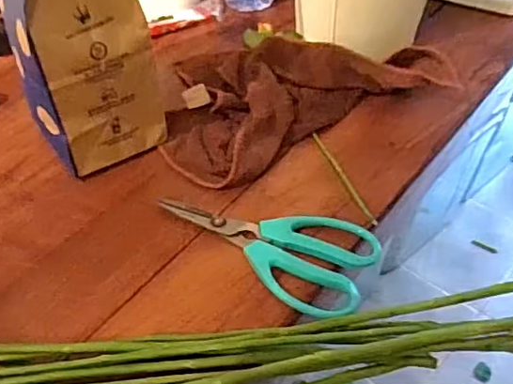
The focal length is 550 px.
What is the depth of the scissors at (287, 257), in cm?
44.4
